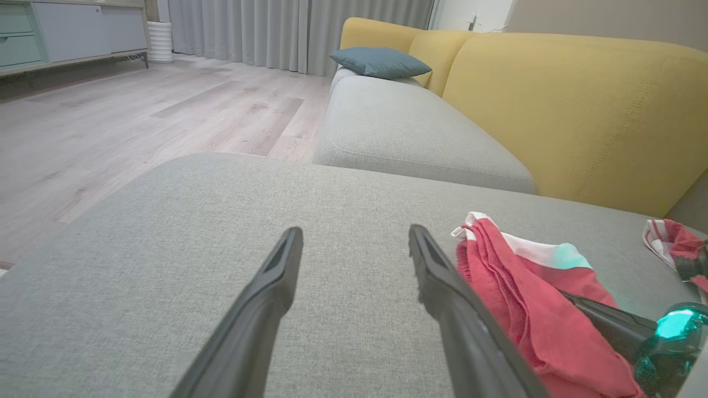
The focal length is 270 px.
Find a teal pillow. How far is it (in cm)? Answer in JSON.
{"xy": [382, 62], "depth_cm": 156.4}
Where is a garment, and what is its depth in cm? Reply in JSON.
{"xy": [517, 270], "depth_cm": 20.0}
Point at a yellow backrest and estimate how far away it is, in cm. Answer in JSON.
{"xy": [591, 103], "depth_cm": 59.6}
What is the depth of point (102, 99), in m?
1.553
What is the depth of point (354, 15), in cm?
317.7
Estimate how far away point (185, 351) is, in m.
0.177
